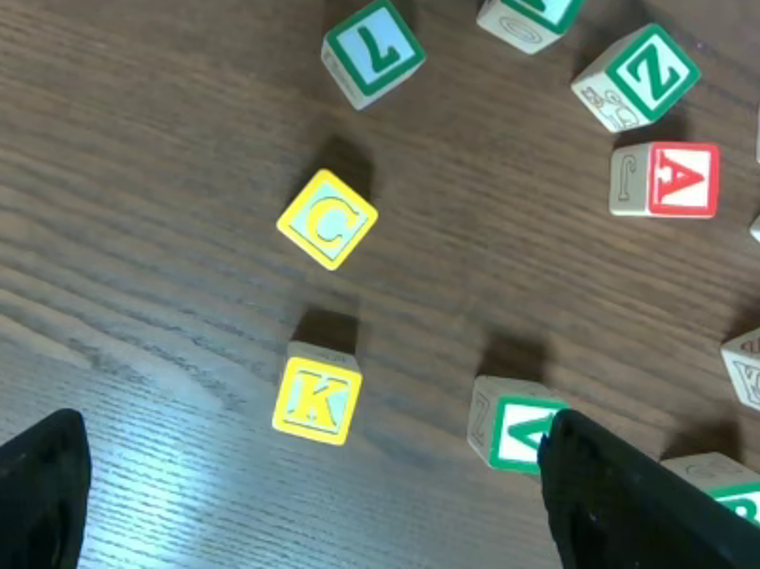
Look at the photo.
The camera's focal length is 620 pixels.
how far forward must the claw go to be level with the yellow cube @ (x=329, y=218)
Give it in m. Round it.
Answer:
0.15m
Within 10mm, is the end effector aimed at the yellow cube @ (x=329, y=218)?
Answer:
No
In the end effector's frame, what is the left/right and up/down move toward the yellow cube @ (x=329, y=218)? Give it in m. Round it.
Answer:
0.01m to the right and 0.03m down
